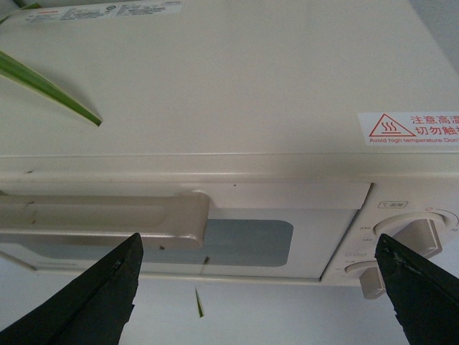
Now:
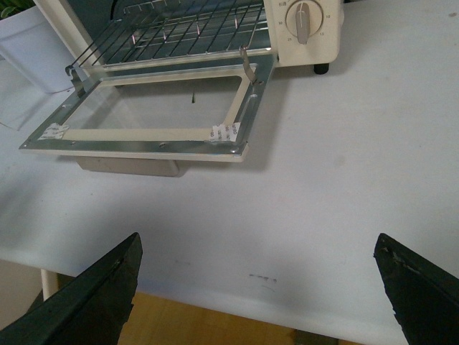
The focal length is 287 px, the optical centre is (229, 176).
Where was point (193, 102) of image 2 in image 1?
[200, 314]
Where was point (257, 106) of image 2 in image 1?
out of view
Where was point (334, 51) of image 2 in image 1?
hidden
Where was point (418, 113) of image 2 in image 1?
out of view
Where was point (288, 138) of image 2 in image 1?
out of view
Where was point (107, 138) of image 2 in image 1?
out of view
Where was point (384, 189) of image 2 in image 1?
out of view
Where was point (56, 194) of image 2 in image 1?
out of view
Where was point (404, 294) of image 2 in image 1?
on the gripper
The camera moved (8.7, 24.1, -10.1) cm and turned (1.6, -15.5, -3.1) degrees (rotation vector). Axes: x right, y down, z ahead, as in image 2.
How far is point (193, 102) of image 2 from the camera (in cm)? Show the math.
Match in image 1: (200, 314)
Lens distortion: small
With the camera's turn undone = (200, 314) rotated by (-1.6, 15.5, 3.1) degrees = (270, 325)
Disparity in y = 325 − 102 = 223 px
Pixels from centre = 325 − 176 = 149 px
Depth = (focal length × move down − pixels from centre × move ahead) / disparity = (287 × 24.1 − 149 × (-10.1)) / 223 = (6916.7 − (-1504.9)) / 223 = 8421.6 / 223 = 37.8 cm
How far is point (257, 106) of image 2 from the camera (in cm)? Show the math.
Match in image 1: out of view, so can't triangulate
Depth by eye ≈ 26.9 cm
